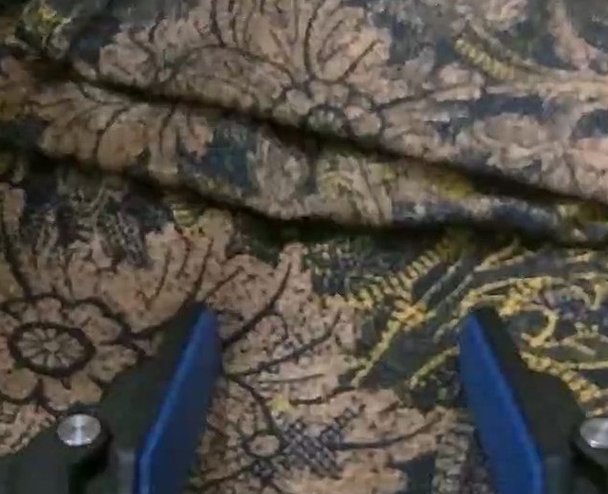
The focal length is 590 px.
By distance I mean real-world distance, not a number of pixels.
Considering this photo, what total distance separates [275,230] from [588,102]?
0.311ft

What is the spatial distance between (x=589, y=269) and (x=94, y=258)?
0.115m

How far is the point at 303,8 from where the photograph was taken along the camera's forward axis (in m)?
0.163

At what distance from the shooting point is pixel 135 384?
9.1 cm

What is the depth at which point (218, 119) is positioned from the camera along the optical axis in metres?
0.143

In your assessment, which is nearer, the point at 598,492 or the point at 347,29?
the point at 598,492

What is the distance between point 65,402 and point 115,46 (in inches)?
3.82

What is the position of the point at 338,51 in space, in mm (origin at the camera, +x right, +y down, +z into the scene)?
(9, -55, 156)

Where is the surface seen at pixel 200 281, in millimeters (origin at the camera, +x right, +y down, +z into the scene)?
(-22, 8, 123)

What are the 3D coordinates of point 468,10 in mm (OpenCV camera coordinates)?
(52, -74, 167)

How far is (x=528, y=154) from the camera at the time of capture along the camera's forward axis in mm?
138

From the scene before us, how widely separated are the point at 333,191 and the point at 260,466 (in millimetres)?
65

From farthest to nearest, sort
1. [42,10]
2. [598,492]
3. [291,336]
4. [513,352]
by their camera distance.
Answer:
1. [42,10]
2. [291,336]
3. [513,352]
4. [598,492]

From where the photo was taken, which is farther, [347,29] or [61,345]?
[347,29]

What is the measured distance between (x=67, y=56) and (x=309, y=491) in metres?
0.125

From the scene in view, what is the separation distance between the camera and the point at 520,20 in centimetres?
16.5

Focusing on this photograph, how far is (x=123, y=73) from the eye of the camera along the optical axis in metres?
0.145

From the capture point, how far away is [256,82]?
148 millimetres

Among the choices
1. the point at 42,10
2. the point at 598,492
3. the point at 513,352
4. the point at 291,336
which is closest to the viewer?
the point at 598,492

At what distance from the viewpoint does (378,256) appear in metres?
0.132

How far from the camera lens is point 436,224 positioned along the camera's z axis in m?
0.135

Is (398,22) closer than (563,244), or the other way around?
(563,244)
